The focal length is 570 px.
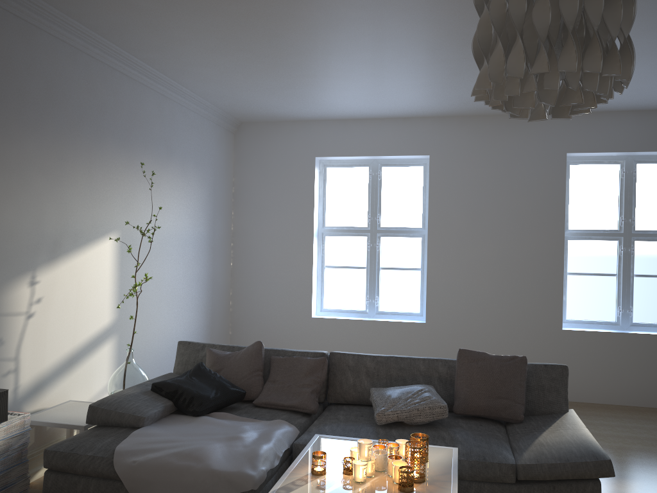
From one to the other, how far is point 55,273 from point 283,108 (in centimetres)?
284

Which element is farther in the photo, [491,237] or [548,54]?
[491,237]

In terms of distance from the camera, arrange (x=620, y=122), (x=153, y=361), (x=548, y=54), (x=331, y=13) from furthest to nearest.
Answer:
1. (x=620, y=122)
2. (x=153, y=361)
3. (x=331, y=13)
4. (x=548, y=54)

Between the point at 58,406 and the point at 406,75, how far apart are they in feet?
11.1

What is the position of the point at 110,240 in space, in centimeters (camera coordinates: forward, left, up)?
(409, 157, 11)

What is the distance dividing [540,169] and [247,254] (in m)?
3.15

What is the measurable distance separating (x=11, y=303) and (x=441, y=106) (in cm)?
394

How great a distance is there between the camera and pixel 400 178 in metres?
6.12

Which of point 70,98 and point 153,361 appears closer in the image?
point 70,98

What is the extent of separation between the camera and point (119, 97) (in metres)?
4.17

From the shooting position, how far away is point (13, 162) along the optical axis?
3.19 meters

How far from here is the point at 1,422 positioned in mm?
2834

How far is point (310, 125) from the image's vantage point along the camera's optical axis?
608cm

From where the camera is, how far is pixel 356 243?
6.23m

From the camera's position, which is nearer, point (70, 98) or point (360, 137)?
point (70, 98)

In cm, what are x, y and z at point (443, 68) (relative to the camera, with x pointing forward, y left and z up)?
(427, -86, 140)

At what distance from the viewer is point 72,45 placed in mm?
3638

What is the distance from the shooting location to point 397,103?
208 inches

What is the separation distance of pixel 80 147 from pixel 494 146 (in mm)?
3818

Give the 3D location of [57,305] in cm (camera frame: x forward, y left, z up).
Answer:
(357, 170, -32)

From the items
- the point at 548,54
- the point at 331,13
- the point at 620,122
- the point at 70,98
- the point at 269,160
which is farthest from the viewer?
the point at 269,160

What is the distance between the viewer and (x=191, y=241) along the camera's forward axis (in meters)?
5.34

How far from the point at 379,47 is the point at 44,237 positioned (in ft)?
8.13
